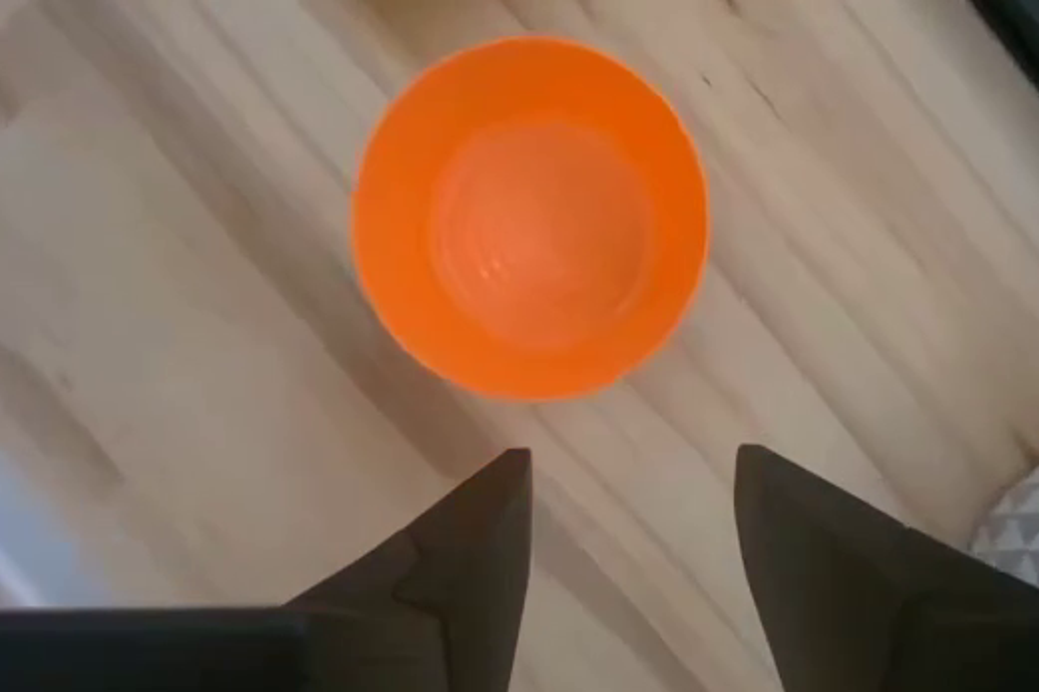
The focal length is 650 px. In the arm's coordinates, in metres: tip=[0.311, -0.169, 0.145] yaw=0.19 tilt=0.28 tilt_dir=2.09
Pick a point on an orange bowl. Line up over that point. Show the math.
Orange bowl: pixel (531, 192)
Going straight down, the gripper lands at: (639, 372)
Gap right in the picture ≈ -0.043 m
Gap up in the picture ≈ 0.071 m
Picture right, in the arm's axes = (cos(yaw), sin(yaw)) = (cos(0.19), sin(0.19)) = (0.982, 0.189)
Picture up, in the arm's axes = (-sin(yaw), cos(yaw)) = (-0.189, 0.982)
Move = gap right × picture right + gap up × picture up = -0.043 × (0.982, 0.189) + 0.071 × (-0.189, 0.982) = (-0.056, 0.062) m
Target = tip + move = (0.311, -0.169) + (-0.056, 0.062) = (0.255, -0.107) m
Length of the move = √((-0.056)² + 0.062²) = 0.084 m
Already lined up (within 0.02 m)? 0.084 ≥ 0.02, so no
